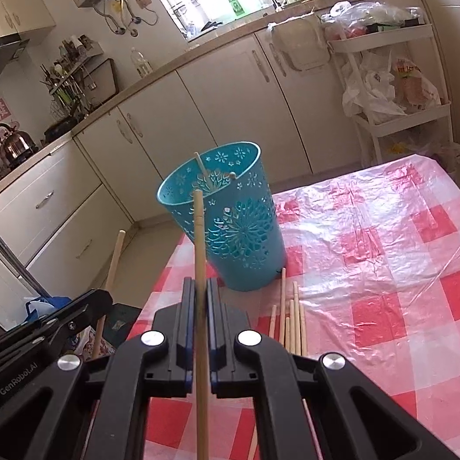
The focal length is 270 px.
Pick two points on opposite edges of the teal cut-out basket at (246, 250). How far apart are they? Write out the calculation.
Physical size ≈ 19.0 cm
Edges: (203, 153), (238, 290)
Apparent size = √((238 − 203)² + (290 − 153)²) = 141 px
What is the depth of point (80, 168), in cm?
139.6
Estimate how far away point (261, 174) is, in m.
0.276
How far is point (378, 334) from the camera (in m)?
0.201
